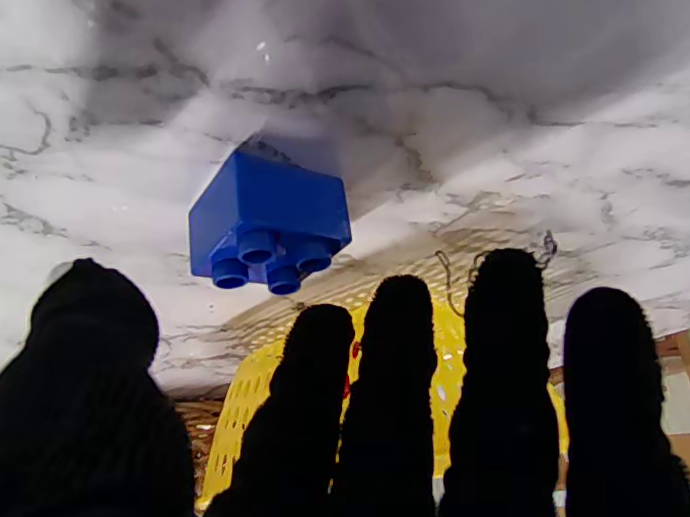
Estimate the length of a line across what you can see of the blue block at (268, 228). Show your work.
Physical size: about 3.2 cm
Endpoints: (254, 282), (286, 165)
Apparent size = sqrt((286 - 254)^2 + (282 - 165)^2) = 121 px
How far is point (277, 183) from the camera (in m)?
0.135
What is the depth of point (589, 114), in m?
0.140
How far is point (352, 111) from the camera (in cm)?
12.6
